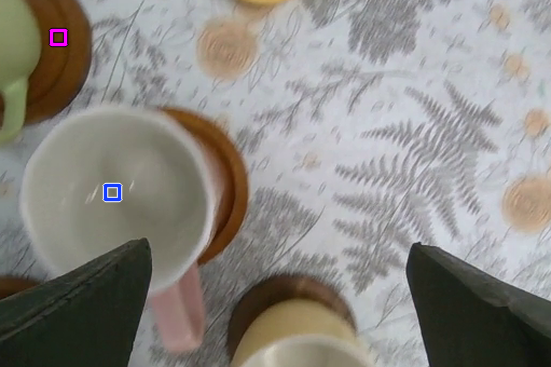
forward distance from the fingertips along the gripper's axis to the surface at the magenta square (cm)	19.0
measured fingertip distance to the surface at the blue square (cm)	11.2
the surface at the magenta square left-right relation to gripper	left
